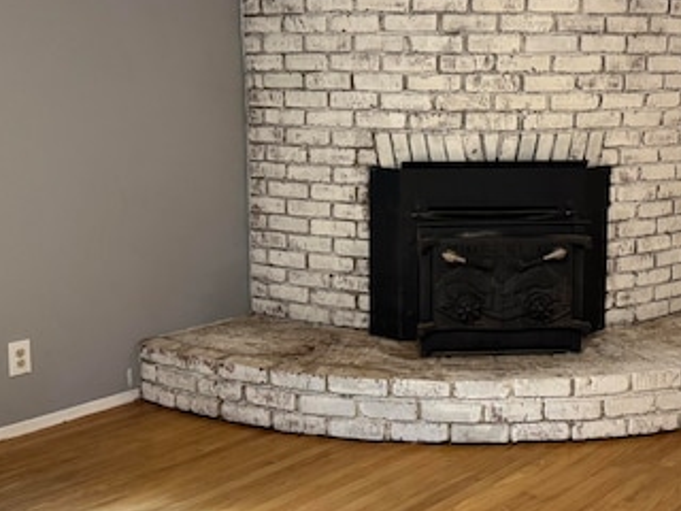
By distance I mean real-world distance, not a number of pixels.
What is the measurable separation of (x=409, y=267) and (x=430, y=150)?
471 millimetres

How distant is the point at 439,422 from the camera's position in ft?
10.8

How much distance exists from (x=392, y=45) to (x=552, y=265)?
1051 mm

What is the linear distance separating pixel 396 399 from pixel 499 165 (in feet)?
3.34

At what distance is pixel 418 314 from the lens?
3760mm

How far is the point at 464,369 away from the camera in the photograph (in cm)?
339

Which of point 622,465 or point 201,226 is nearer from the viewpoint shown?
point 622,465

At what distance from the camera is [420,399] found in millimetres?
3281

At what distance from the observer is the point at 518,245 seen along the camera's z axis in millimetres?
3487

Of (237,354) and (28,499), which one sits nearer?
(28,499)

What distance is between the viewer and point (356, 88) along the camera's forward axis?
3.76 metres

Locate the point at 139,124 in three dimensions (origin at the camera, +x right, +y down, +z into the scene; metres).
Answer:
(-0.76, -0.50, 3.70)

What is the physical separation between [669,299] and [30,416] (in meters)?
2.61

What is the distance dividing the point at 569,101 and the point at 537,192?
0.39 m

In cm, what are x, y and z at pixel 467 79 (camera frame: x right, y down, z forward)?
(49, -68, 363)

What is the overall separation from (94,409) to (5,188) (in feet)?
2.98

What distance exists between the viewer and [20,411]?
3.47 m

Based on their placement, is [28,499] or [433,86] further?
[433,86]

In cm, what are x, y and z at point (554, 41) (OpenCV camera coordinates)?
(84, -84, 362)

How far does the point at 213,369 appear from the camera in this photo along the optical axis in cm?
357

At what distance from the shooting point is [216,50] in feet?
12.9
